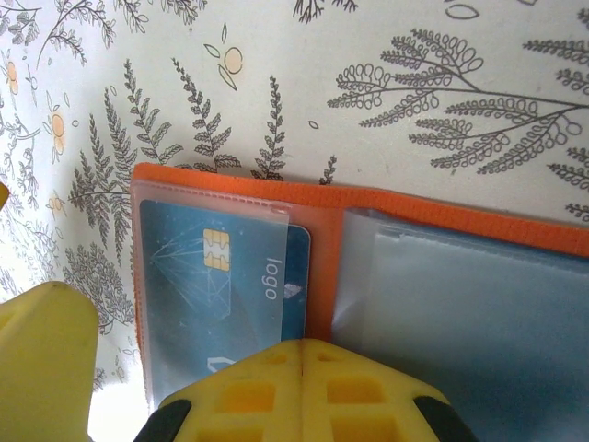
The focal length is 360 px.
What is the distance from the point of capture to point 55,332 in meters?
0.076

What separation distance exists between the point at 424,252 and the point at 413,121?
0.029 metres

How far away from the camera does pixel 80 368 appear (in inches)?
3.14

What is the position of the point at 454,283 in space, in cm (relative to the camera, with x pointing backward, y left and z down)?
(-6.9, -3.0, 1.2)

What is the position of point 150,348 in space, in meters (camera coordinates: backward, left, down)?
(-0.119, 0.049, 0.043)

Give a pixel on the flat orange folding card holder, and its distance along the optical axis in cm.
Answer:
(386, 207), 8.0 cm

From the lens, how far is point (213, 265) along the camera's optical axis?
9.7cm

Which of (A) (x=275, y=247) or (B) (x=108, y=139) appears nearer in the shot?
(A) (x=275, y=247)

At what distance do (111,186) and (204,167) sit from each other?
64 millimetres

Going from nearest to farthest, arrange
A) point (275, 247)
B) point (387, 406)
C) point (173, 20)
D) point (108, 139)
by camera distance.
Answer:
point (387, 406), point (275, 247), point (173, 20), point (108, 139)

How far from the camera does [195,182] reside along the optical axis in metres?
0.096

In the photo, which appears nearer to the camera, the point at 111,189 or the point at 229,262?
the point at 229,262

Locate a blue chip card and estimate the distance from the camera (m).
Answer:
(230,276), 0.096 m

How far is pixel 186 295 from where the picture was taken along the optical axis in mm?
105

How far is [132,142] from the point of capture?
14.2 centimetres

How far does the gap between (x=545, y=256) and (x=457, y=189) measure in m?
0.020

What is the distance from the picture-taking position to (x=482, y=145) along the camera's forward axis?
7.1cm

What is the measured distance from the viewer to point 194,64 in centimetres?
11.4
